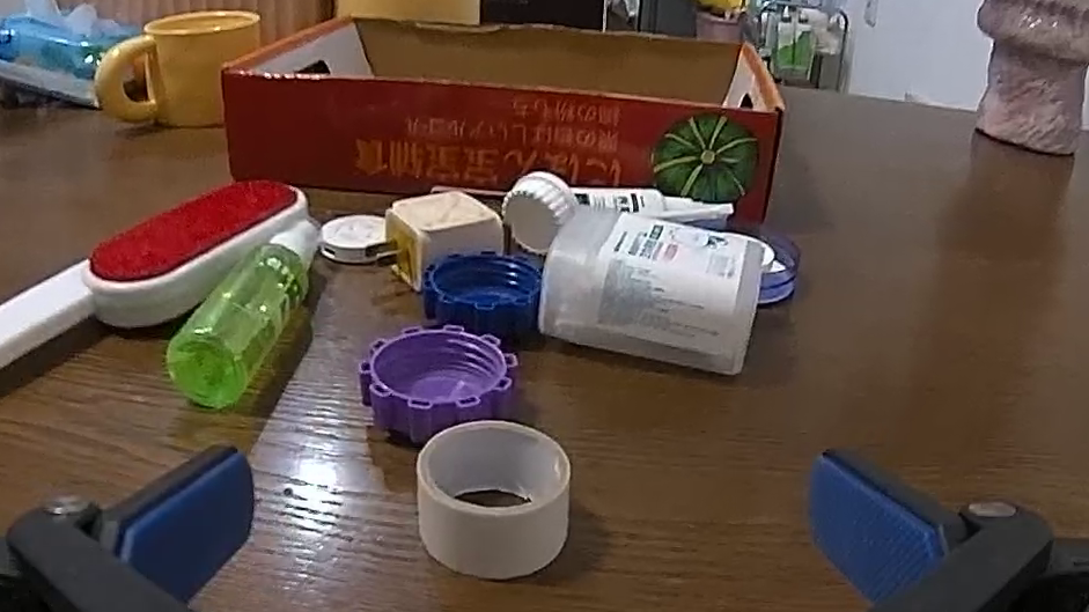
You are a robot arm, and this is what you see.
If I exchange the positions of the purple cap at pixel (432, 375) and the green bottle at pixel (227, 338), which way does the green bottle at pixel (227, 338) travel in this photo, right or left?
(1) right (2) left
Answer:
(1) right
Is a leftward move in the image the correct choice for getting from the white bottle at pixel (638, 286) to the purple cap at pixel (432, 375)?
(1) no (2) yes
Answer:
(2) yes
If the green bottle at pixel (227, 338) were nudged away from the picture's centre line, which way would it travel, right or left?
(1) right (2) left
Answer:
(2) left
